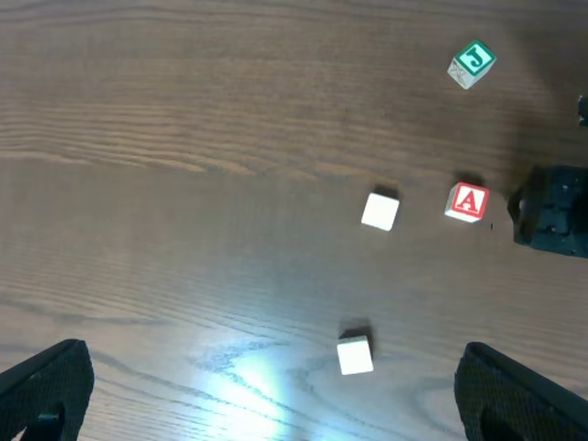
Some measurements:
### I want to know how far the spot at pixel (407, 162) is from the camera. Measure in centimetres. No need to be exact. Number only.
44

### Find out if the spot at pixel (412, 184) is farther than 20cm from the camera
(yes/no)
Yes

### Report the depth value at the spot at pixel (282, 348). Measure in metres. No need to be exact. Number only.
0.43

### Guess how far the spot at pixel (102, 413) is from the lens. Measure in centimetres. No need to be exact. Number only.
45

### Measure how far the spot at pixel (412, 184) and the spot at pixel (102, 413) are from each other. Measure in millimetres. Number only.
443

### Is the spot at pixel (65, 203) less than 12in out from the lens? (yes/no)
No

